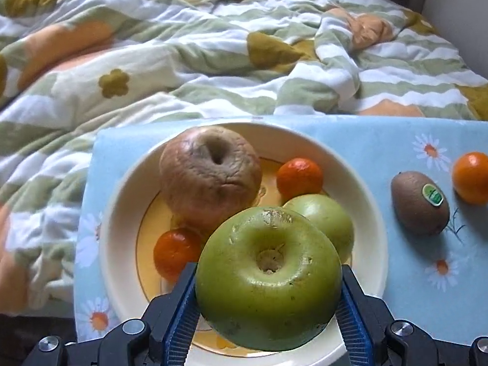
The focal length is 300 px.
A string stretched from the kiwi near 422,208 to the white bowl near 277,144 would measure 5.3 inches.
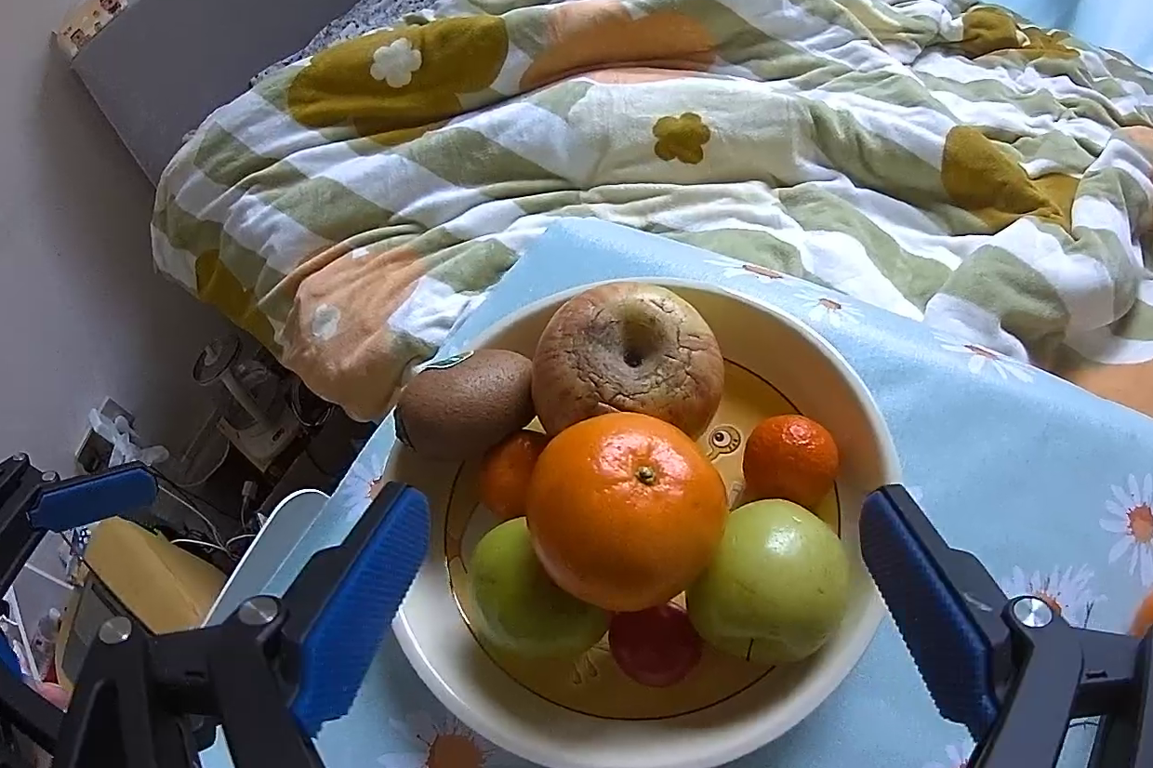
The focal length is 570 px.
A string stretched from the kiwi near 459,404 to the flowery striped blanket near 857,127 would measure 21.9 inches.
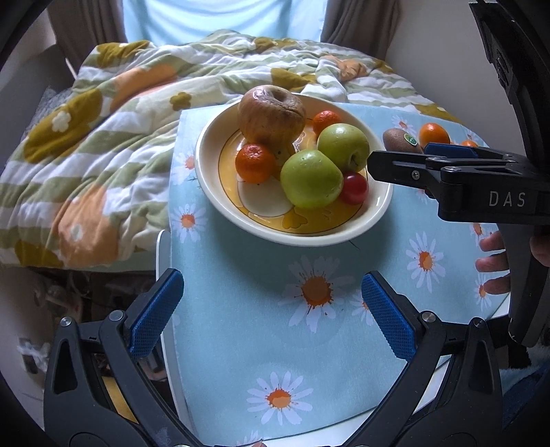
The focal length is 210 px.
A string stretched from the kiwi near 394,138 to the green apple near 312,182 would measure 6.6 inches.
